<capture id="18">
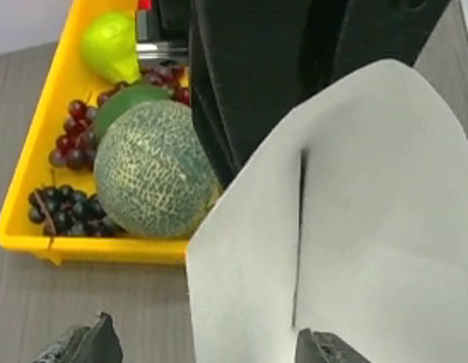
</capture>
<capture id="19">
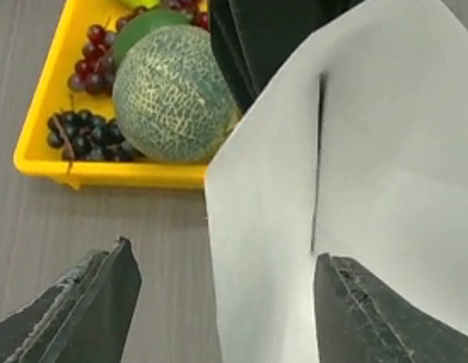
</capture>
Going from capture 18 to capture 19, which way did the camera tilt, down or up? Down.
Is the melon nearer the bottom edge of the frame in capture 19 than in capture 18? No.
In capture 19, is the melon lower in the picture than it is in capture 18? No.
